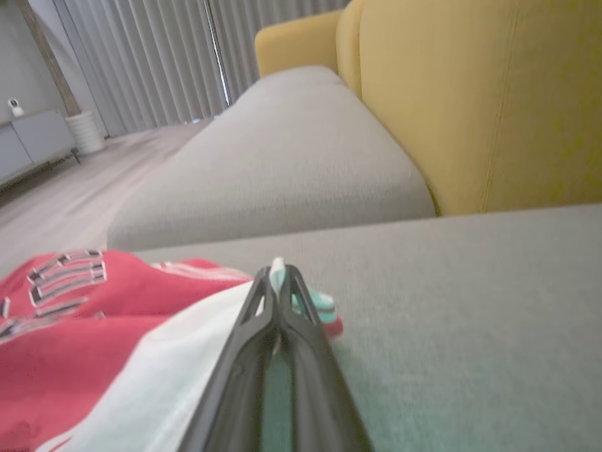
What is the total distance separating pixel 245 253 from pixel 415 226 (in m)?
0.16

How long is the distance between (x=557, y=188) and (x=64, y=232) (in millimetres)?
1731

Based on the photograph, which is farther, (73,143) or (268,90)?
(73,143)

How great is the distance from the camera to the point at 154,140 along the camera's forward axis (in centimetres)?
295.9

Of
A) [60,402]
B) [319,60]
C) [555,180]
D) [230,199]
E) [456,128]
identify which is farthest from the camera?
[319,60]

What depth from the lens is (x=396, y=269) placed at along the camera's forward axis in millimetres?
229

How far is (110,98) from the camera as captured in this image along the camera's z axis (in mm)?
3466

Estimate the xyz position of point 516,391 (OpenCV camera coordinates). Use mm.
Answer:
(96, 74, 138)

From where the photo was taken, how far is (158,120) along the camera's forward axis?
11.748 feet

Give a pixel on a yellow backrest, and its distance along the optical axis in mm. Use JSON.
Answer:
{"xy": [532, 100], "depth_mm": 343}

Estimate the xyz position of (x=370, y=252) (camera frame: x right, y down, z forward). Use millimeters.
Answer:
(56, 22, 257)

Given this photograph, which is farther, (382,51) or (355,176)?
(382,51)

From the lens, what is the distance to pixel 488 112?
37.5cm

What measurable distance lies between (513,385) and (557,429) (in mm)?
22

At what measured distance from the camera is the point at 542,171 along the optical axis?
0.37 metres

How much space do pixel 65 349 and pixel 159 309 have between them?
0.177 ft

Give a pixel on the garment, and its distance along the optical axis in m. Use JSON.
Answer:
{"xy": [31, 351], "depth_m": 0.156}

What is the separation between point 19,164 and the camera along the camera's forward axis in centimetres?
208.7

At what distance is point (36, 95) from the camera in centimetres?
265.6
